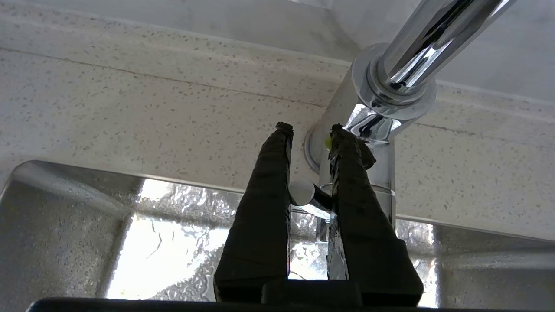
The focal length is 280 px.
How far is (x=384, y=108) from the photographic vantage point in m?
0.138

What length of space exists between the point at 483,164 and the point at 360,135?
6.31 inches

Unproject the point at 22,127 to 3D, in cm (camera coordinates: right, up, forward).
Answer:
(-19.6, 2.6, 21.3)

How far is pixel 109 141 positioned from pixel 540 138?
0.360 metres

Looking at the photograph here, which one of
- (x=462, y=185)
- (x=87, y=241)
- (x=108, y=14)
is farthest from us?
(x=87, y=241)

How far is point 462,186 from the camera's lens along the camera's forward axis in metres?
0.239

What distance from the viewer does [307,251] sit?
0.399 m

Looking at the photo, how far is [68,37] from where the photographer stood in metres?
0.210

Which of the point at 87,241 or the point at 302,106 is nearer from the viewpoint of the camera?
the point at 302,106

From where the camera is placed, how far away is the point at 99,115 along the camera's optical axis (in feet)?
0.735

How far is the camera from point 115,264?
36.9 cm

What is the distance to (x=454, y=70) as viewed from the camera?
0.677ft

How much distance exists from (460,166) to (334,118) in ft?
0.475

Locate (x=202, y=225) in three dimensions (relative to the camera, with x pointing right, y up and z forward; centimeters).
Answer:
(-10.8, -8.9, 39.2)

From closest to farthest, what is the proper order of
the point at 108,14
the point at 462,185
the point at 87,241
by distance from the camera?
the point at 108,14, the point at 462,185, the point at 87,241

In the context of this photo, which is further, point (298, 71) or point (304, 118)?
point (304, 118)

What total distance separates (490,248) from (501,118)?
0.481 ft

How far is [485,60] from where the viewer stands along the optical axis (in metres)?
0.191

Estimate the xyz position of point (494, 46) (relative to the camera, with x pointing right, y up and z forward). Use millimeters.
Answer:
(137, 73, 180)

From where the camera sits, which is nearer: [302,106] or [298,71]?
[298,71]

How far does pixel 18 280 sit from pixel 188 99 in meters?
0.211

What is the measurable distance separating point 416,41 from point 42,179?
28.1 cm

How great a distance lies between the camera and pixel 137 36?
20.3 cm
